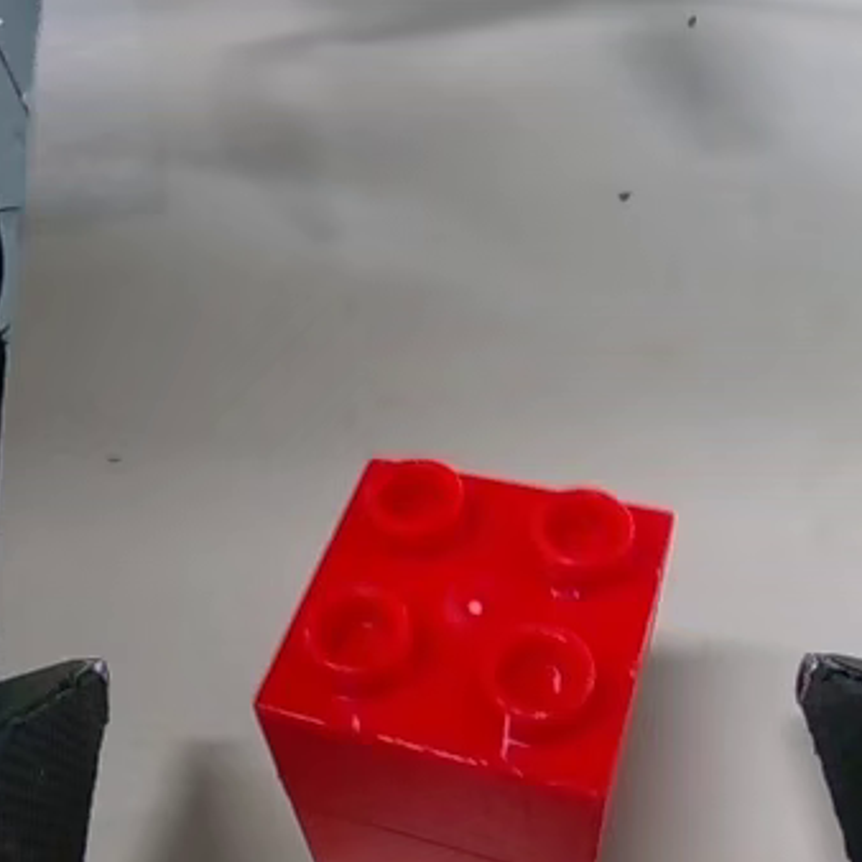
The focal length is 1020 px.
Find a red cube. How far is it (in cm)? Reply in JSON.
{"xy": [442, 702], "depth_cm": 8.3}
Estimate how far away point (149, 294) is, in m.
0.174
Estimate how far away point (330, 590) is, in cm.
8.9
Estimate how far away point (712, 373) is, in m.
0.148
